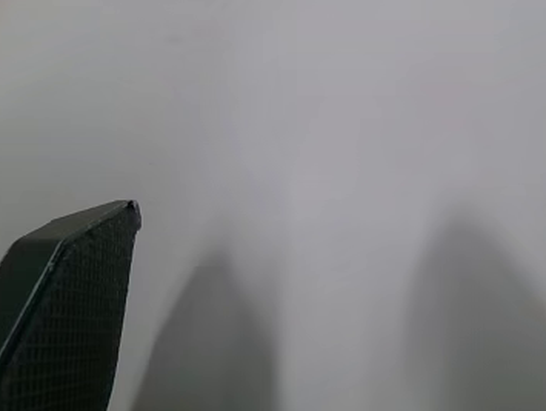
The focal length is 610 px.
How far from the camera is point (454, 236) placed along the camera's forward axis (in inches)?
5.00

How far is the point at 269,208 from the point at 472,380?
5.6 centimetres

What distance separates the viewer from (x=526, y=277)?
0.387ft

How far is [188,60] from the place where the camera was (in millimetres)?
182

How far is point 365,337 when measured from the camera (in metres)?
0.112

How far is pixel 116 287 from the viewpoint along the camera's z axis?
0.292ft

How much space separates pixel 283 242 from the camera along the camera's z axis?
0.423ft

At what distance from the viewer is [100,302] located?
8.3 centimetres

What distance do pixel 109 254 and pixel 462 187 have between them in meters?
0.083

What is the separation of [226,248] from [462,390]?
5.4cm

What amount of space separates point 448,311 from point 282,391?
0.115 ft

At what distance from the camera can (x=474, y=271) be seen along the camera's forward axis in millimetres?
120

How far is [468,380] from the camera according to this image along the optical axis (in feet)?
0.344

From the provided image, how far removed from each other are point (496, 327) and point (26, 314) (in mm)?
82

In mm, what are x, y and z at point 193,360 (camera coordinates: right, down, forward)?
(-14, 28, 111)

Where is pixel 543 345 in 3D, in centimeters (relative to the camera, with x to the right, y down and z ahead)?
(4.8, 2.5, 10.7)

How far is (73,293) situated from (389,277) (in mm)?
67

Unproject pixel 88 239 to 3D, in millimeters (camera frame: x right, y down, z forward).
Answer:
(-24, 4, 80)
